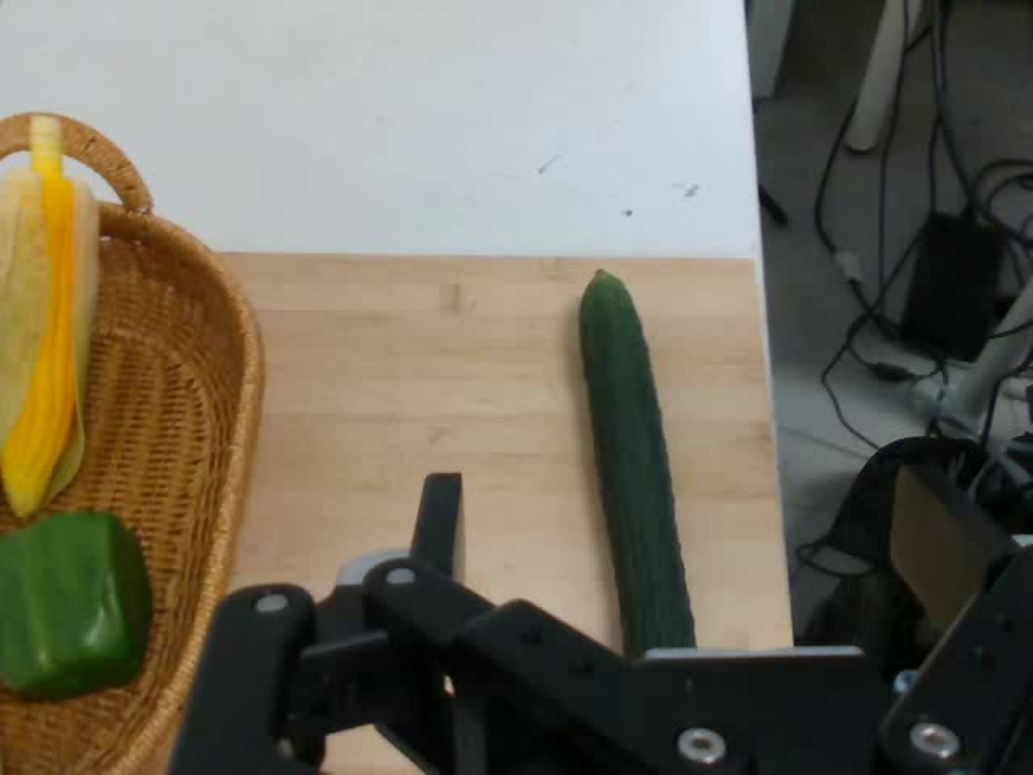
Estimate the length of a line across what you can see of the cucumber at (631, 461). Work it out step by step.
Physical size ~ 3.7 cm
Opposite edges: (598, 467), (667, 456)
Size in the image = sqrt((667 - 598)**2 + (467 - 456)**2) = 70 px
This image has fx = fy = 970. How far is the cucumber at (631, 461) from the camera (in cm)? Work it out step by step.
Distance from the camera = focal length * physical size / size in the image = 970 * 3.7 / 70 = 51.3 cm
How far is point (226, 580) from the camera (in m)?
0.455
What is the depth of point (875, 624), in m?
0.967
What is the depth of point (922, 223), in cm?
142.6
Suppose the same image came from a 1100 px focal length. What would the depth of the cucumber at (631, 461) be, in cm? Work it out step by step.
Distance from the camera = focal length * physical size / size in the image = 1100 * 3.7 / 70 = 58.1 cm
